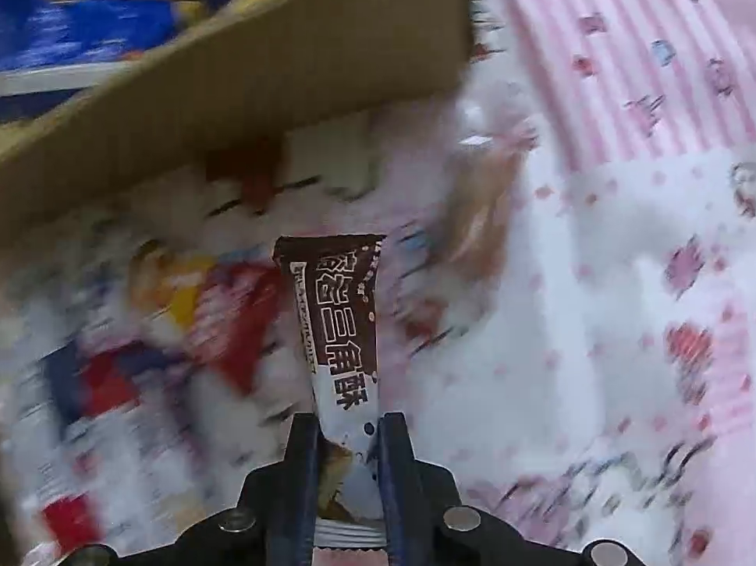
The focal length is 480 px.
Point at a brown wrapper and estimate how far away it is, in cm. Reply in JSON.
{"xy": [331, 271], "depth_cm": 12.4}
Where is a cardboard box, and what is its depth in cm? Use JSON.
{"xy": [349, 53], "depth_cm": 9.4}
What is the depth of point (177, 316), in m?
0.154
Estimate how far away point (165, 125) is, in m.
0.111
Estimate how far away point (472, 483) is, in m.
0.130
